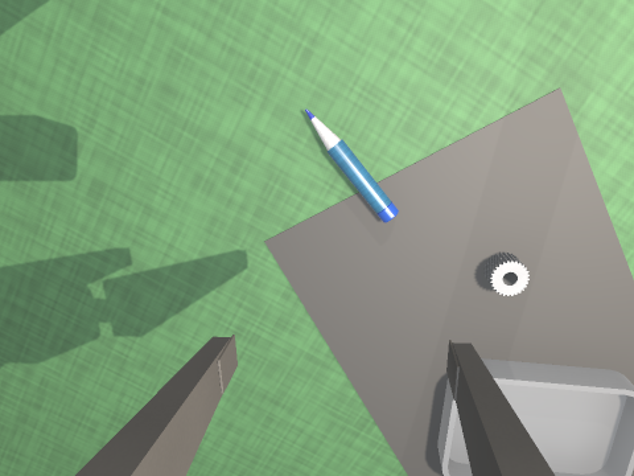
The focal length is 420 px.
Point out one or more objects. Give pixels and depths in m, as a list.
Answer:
- gear [511,279]: 0.346 m
- tray [562,418]: 0.391 m
- marker [355,171]: 0.338 m

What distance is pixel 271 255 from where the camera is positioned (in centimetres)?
38.9

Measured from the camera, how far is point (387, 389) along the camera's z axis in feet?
1.348

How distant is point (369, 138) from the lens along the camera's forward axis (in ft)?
1.137

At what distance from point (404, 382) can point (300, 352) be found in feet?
0.349

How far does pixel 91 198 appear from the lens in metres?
0.397

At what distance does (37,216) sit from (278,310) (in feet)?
0.761

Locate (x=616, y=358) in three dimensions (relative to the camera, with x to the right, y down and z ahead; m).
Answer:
(0.280, 0.114, 0.369)

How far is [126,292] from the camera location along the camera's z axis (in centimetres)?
42.0

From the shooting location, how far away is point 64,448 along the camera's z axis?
0.488 m

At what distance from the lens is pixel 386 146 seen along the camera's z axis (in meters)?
0.346

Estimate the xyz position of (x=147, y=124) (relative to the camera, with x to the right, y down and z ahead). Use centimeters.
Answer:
(-14.0, -9.4, 37.0)

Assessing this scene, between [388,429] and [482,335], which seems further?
[388,429]

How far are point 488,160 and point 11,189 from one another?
41.7 centimetres

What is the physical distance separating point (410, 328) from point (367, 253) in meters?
0.084

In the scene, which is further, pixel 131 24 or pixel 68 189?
pixel 68 189

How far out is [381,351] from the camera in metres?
0.400
